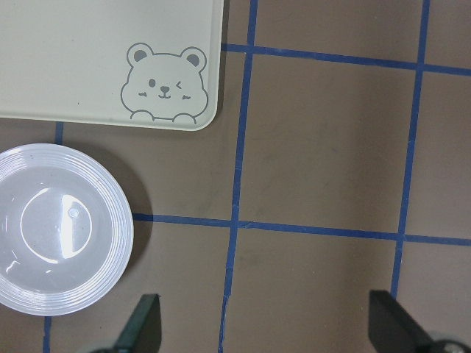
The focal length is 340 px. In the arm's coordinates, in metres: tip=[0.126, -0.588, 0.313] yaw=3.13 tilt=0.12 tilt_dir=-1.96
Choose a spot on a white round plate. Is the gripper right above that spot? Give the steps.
White round plate: at (66, 217)
Where the gripper would land: (237, 217)
Error right in the picture: about -0.230 m
Error up in the picture: about 0.008 m
Picture right, in the arm's axes = (cos(yaw), sin(yaw)) = (cos(3.13), sin(3.13)) = (-1.000, 0.012)
Picture up, in the arm's axes = (-sin(yaw), cos(yaw)) = (-0.012, -1.000)
Move = error right * picture right + error up * picture up = -0.230 * (-1.000, 0.012) + 0.008 * (-0.012, -1.000) = (0.230, -0.011) m
Target = tip + move = (0.126, -0.588) + (0.230, -0.011) = (0.356, -0.599) m
Distance to move = sqrt(0.230^2 + (-0.011)^2) = 0.230 m
Lined up (within 0.02 m)? 0.230 >= 0.02, so no
